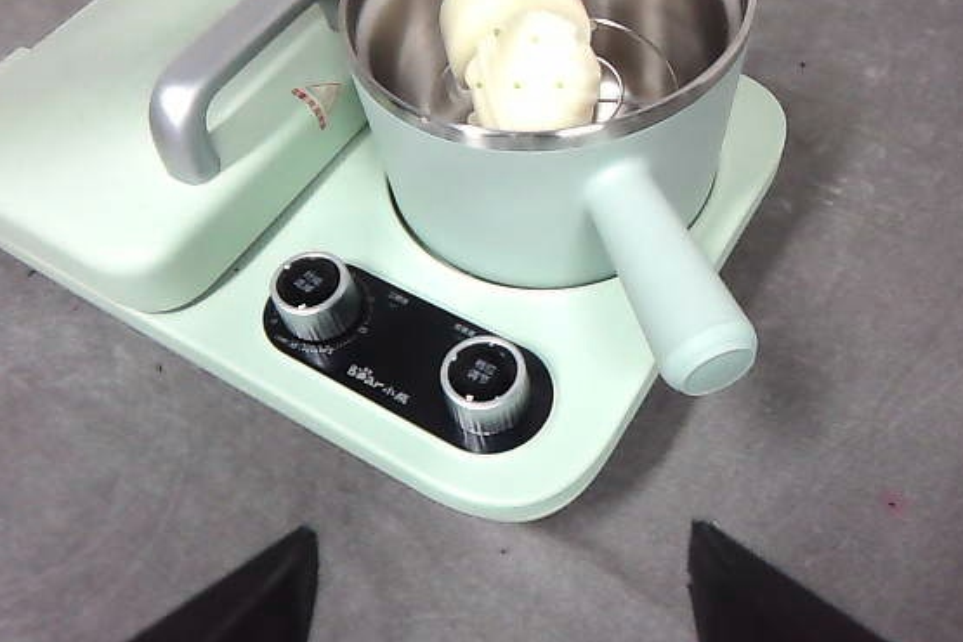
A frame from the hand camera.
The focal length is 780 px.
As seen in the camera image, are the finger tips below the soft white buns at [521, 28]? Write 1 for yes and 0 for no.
1
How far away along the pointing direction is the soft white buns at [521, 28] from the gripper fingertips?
~22.6 centimeters
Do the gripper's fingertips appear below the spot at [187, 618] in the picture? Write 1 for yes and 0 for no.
0
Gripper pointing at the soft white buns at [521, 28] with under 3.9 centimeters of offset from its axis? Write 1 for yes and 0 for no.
0
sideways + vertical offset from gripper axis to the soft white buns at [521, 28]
right by 0.8 centimeters / up by 8.3 centimeters
